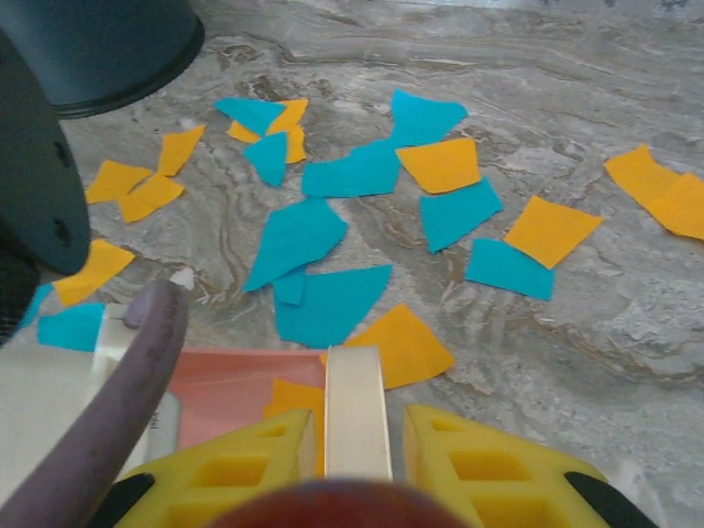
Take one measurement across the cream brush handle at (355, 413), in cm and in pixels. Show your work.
Real size ≈ 1.4 cm
Edges: (325, 413), (386, 413)
Apparent size = 386 - 325 = 61 px
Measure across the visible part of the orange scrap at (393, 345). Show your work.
Real size ≈ 4.9 cm
Edges: (372, 323), (424, 379)
Apparent size = √((424 - 372)² + (379 - 323)²) = 76 px
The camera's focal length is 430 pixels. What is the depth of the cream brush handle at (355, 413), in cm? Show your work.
Depth = focal length · real size / apparent size = 430 · 1.4 / 61 = 9.9 cm
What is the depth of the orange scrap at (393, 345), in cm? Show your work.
Depth = focal length · real size / apparent size = 430 · 4.9 / 76 = 27.7 cm
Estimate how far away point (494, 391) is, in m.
0.251
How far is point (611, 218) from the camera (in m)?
0.308
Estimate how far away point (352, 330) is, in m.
0.281
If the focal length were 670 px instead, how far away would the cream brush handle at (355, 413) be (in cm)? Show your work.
Depth = focal length · real size / apparent size = 670 · 1.4 / 61 = 15.4 cm
